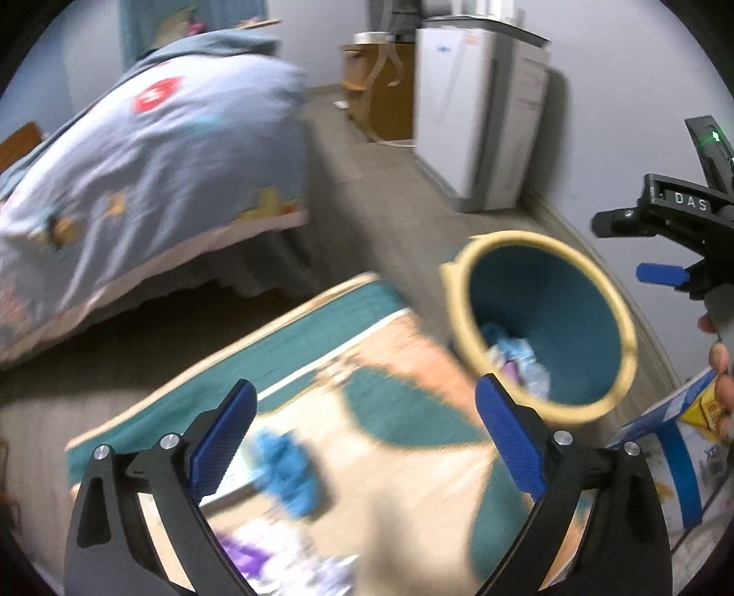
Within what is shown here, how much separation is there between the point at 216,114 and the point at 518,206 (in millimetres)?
930

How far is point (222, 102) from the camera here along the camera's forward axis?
23.1cm

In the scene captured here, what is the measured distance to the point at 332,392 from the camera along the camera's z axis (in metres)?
0.25

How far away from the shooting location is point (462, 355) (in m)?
0.25

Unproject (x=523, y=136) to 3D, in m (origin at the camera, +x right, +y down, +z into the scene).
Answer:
(0.445, -0.477, 0.615)

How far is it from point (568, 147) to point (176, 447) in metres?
0.94

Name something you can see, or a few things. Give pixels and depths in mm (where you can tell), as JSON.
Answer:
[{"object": "wooden cabinet", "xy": [381, 92], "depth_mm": 962}, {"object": "rug", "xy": [413, 440], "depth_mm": 222}, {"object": "blue scrap", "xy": [289, 468], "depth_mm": 176}, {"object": "bed", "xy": [152, 165], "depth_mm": 242}, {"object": "grey wall", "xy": [620, 115]}, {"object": "white air purifier", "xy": [477, 119], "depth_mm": 570}]

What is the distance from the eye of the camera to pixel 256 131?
0.829ft

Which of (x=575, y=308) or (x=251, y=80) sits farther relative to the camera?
(x=575, y=308)

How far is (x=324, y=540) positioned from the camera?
170mm

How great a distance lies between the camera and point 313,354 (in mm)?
274

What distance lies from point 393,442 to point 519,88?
2.664 ft

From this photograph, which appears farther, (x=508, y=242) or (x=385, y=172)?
(x=385, y=172)

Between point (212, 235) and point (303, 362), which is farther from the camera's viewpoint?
point (212, 235)

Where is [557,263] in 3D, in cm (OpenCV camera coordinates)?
(27.3, -5.7, 33.7)

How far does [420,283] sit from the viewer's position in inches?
25.09

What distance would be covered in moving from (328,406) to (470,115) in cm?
73.2

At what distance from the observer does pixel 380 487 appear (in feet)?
0.65
